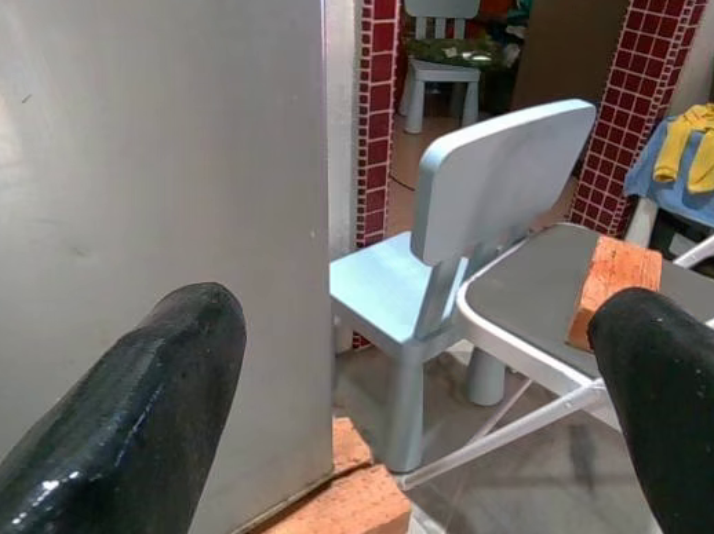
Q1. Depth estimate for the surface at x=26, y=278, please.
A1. 0.41 m

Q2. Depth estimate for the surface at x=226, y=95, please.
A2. 0.44 m

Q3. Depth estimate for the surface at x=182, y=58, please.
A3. 0.41 m

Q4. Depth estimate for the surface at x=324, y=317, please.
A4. 0.62 m

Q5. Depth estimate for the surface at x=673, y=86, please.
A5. 1.46 m

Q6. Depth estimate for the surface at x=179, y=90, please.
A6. 0.41 m

